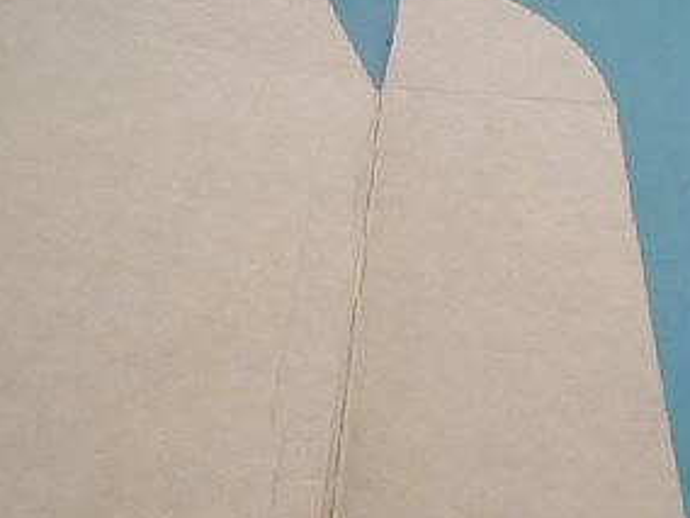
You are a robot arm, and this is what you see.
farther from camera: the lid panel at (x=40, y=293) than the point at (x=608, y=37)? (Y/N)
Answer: N
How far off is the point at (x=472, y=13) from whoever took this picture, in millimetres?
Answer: 568 mm
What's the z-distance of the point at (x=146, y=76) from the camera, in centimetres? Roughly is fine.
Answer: 47 cm
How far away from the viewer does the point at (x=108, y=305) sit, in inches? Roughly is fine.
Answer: 15 in
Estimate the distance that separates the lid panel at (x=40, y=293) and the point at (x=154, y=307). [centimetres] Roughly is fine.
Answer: 4 cm
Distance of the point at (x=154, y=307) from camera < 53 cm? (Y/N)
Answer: Y
